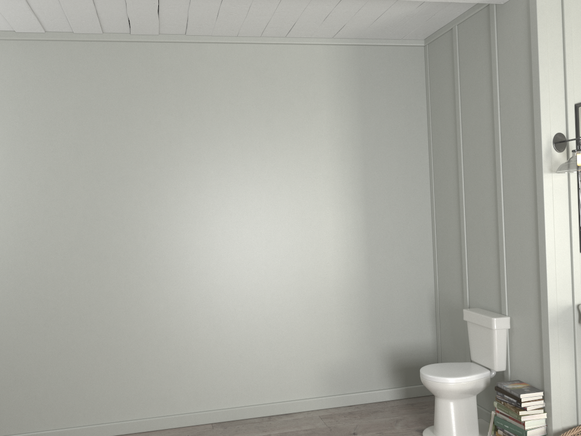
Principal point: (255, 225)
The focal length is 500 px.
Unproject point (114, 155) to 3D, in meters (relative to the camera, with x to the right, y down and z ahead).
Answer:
(-0.97, -0.49, 3.48)

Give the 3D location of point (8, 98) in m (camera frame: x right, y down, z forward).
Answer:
(-1.64, -0.85, 3.34)

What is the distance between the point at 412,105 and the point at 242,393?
8.33ft

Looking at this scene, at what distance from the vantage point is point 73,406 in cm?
345

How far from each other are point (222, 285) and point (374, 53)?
2101mm

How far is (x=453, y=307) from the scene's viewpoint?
3.73 m

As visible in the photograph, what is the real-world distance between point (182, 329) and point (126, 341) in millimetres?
396

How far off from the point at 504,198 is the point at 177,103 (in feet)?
7.40

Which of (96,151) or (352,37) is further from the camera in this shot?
(352,37)

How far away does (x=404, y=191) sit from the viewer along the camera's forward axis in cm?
389

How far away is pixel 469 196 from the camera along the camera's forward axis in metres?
3.46

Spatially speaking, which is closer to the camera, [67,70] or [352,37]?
[67,70]

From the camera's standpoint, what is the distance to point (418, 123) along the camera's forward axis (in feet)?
12.8

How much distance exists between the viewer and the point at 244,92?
3646 mm

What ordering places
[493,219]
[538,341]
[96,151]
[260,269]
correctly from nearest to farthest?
1. [538,341]
2. [493,219]
3. [96,151]
4. [260,269]

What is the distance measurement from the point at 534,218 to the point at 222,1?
7.30 ft

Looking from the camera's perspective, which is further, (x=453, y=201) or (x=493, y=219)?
(x=453, y=201)

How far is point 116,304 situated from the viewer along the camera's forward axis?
349 centimetres

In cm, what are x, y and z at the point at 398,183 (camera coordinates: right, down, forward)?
(111, -33, 388)

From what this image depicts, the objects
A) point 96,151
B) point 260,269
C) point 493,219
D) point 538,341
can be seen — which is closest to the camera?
point 538,341

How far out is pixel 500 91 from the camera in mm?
3095

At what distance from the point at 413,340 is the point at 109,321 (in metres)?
2.31

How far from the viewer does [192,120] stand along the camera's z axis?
11.7ft
